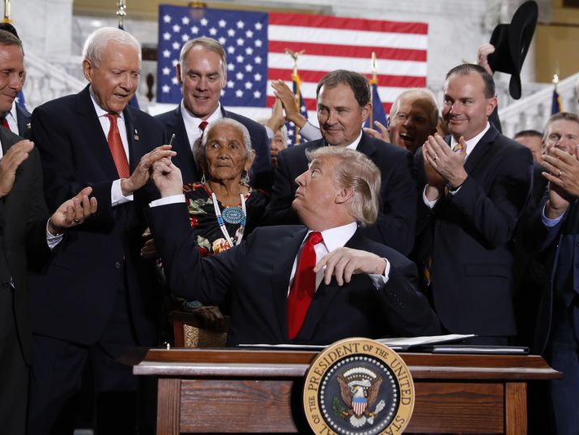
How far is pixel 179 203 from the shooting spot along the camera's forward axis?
273 centimetres

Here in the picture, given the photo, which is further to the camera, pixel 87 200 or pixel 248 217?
pixel 248 217

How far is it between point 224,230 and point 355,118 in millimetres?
808

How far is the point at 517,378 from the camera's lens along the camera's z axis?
202cm

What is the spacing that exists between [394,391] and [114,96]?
2.06 meters

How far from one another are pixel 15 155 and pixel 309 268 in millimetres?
1114

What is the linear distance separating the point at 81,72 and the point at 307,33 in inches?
121

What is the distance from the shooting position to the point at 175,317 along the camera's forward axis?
3.27m

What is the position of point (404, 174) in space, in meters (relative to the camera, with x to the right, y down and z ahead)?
(0.51, -0.19, 3.66)

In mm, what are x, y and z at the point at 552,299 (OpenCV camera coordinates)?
(1098, 343, 3455)

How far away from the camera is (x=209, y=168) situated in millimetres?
3613

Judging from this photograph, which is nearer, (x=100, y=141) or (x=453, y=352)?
(x=453, y=352)

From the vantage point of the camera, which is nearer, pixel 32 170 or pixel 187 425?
pixel 187 425

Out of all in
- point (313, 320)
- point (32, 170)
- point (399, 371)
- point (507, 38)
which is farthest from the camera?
point (507, 38)

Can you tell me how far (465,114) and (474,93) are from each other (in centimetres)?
10

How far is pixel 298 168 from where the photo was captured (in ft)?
12.0

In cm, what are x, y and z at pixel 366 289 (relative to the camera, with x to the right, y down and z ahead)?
(26, 24, 276)

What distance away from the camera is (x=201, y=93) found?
13.2ft

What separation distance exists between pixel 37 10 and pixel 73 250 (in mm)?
9585

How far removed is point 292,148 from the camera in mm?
3811

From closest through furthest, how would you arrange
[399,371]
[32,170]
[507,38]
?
[399,371] → [32,170] → [507,38]

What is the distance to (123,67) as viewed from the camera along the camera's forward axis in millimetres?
3473

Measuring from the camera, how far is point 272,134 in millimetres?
5035
